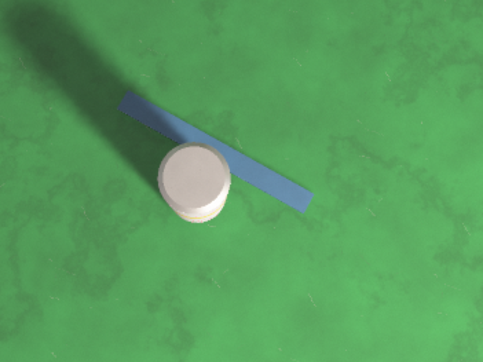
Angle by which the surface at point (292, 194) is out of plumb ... 90°
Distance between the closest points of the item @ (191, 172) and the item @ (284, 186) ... 6 millimetres
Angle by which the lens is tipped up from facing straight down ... 7°
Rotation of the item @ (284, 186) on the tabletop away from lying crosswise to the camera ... 29°
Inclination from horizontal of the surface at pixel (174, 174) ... 0°
